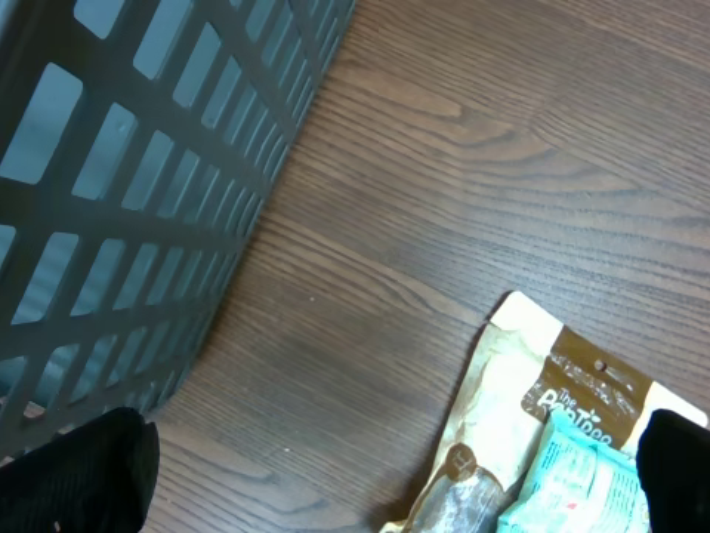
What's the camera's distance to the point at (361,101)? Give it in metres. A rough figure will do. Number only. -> 0.34
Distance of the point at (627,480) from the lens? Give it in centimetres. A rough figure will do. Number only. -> 27
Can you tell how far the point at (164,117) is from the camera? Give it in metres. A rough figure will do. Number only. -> 0.16
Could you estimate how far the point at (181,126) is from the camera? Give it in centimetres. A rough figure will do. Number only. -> 17
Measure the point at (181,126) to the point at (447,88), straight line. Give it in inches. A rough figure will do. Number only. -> 9
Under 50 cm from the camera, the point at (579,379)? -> yes
